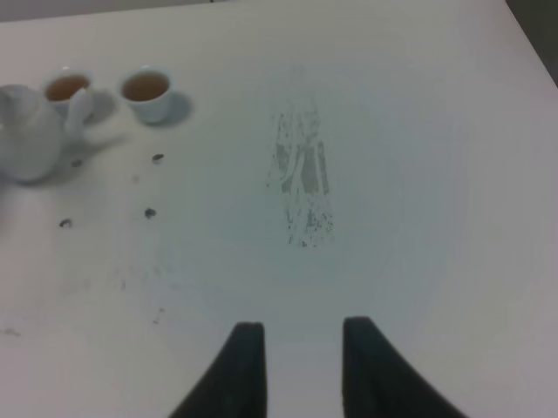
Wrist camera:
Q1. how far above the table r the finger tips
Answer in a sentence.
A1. The tips are 23.8 cm up.

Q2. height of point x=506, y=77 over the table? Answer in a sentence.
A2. It's 0.0 cm up.

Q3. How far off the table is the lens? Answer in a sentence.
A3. It's 35.0 cm up.

